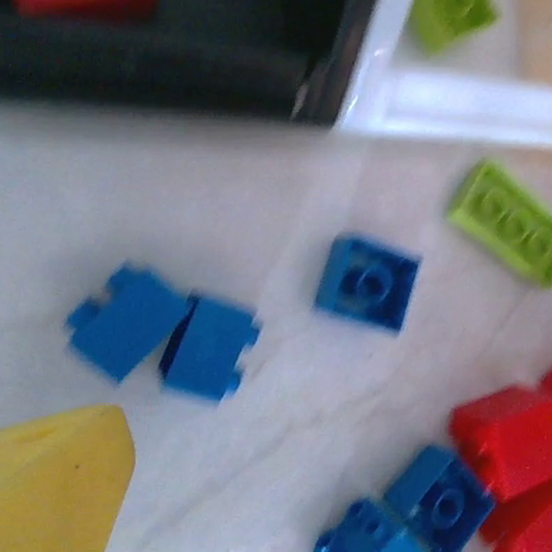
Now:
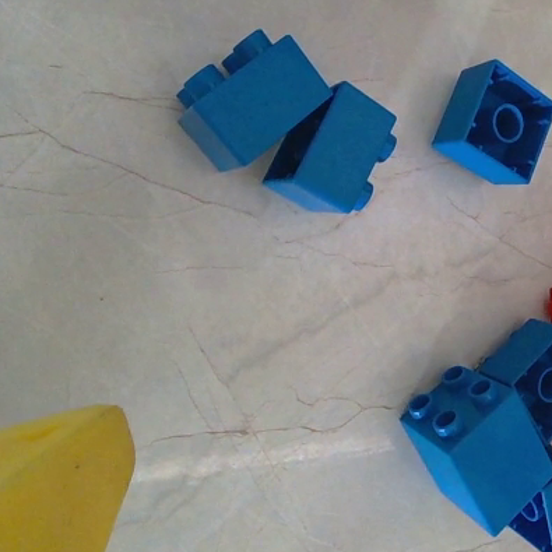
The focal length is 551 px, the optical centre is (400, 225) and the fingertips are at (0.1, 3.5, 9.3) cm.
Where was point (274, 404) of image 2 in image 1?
out of view
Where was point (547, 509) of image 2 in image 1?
out of view
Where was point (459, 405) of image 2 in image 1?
[357, 542]
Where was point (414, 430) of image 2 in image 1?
out of view
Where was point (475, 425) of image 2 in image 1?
out of view
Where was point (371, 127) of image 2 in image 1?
[231, 327]
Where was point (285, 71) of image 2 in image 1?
[147, 299]
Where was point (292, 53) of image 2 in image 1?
[151, 283]
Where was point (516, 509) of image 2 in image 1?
out of view
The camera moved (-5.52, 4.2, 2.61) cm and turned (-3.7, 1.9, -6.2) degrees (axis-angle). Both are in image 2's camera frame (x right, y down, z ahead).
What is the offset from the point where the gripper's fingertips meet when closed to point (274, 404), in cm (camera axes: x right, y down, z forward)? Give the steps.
Match in image 1: out of view, so can't triangulate
Estimated depth ≈ 17.4 cm
Right of the camera = (x - centre x) × depth / focal length = (274 - 400) × 17.4 / 551 = -4.0 cm
Down from the camera = (y - centre y) × depth / focal length = (404 - 225) × 17.4 / 551 = 5.7 cm
Offset = (right, down, depth) - fingertips = (-4.0, 5.7, 17.4) - (0.1, 3.5, 9.3) = (-4.1, 2.2, 8.1) cm
Would closing now pinch that exact spot? no
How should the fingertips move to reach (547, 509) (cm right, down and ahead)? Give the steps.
Match in image 1: out of view, so can't triangulate
Estimated depth ≈ 19.0 cm
Right of the camera = (x - centre x) × depth / focal length = (547 - 400) × 19.0 / 551 = 5.1 cm
Down from the camera = (y - centre y) × depth / focal length = (509 - 225) × 19.0 / 551 = 9.8 cm
Offset = (right, down, depth) - fingertips = (5.1, 9.8, 19.0) - (0.1, 3.5, 9.3) = (5.0, 6.3, 9.7) cm
Would closing now pinch that exact spot? no
